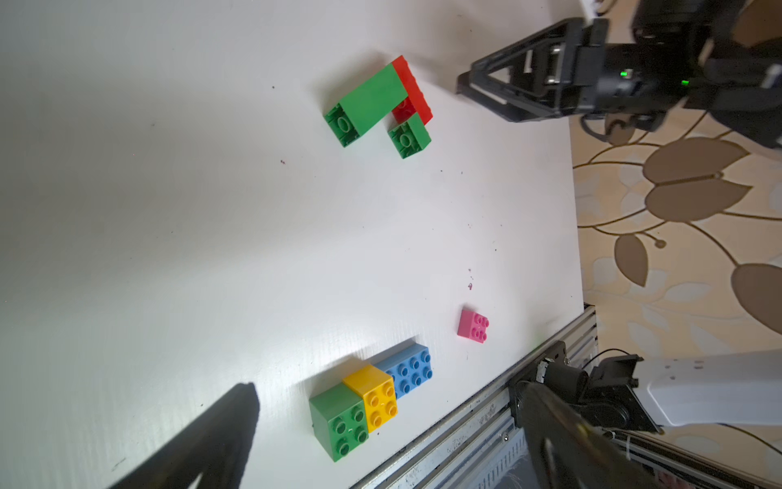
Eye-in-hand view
* **gripper aim correction toward the long green brick at [367, 104] (centimeters; count right and down as positive):** (-1.9, -8.3)
* **TCP approach distance the long green brick at [367, 104] (centimeters):** 20.1
* **the yellow brick at [370, 382] distance along gripper axis (centimeters):** 9.6
